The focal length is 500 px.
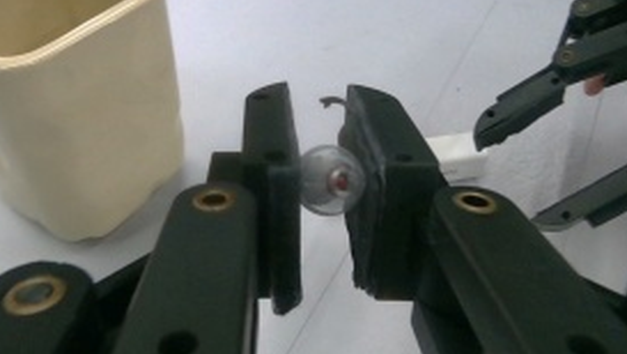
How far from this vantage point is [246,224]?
76 mm

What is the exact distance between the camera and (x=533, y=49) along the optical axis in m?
0.38

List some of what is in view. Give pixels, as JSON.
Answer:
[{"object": "clear pen", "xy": [329, 178]}]

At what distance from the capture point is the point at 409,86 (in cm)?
33.4

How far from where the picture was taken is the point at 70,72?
165 mm

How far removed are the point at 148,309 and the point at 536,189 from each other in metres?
0.27

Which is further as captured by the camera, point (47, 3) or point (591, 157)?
point (591, 157)

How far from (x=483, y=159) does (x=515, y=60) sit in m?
0.13

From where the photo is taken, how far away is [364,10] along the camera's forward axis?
39.3 centimetres

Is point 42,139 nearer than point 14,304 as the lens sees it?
No

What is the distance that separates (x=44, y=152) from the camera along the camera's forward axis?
179 mm

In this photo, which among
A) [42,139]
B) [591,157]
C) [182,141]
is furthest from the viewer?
[591,157]

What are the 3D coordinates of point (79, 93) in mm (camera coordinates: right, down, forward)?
(-84, -30, 173)

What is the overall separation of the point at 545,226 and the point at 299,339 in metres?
0.11

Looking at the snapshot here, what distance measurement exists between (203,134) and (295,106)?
2.37 inches

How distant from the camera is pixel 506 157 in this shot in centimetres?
29.8

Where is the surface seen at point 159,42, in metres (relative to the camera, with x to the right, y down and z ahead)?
(-0.063, -0.055, 0.199)

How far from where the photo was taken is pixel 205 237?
72 mm
